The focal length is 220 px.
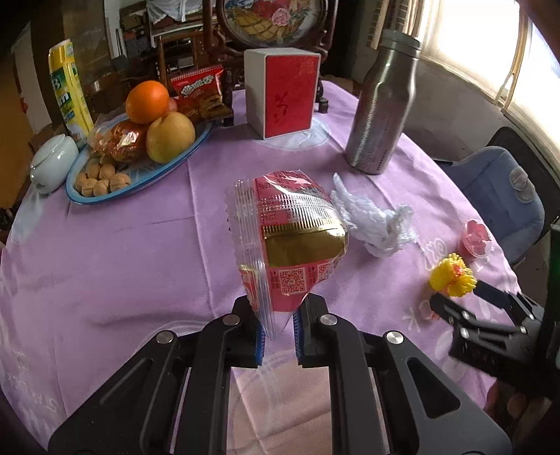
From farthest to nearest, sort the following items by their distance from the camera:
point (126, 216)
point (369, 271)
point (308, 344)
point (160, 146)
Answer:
point (160, 146) > point (126, 216) > point (369, 271) > point (308, 344)

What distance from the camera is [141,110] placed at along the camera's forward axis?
23.1 centimetres

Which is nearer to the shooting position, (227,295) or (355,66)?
(227,295)

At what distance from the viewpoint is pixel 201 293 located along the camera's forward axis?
18.3 cm

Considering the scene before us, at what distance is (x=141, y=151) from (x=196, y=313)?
0.854 ft

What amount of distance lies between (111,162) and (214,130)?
0.194 metres

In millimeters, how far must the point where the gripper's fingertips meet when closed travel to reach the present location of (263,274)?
66

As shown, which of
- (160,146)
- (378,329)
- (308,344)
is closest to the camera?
(308,344)

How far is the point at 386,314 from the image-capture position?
0.176 meters

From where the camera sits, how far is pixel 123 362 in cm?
12.9

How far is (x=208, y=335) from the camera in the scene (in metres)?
0.067

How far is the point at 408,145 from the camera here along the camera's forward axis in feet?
1.139

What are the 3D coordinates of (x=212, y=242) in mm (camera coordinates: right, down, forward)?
(-71, 19, 216)

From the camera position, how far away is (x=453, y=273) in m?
0.162

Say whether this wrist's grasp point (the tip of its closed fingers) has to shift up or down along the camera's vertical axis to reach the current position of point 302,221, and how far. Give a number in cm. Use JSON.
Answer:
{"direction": "up", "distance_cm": 3.6}

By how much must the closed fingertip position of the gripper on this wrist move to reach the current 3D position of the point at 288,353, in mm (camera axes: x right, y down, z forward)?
(6, 72, 25)

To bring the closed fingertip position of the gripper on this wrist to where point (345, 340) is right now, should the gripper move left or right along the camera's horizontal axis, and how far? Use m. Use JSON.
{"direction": "right", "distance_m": 0.023}

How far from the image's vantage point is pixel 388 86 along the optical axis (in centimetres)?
19.7

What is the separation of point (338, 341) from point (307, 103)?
0.346 meters

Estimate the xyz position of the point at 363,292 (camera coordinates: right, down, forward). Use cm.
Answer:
(8.0, 6.6, 19.0)

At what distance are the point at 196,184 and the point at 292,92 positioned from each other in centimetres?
19.8

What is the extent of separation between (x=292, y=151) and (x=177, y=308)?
265 mm

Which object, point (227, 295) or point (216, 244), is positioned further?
point (216, 244)

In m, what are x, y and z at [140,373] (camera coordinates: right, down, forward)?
(-0.045, 0.048, 0.045)

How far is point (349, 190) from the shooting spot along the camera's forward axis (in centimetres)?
27.1

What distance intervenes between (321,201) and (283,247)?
0.076 feet

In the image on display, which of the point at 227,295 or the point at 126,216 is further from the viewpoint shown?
the point at 126,216
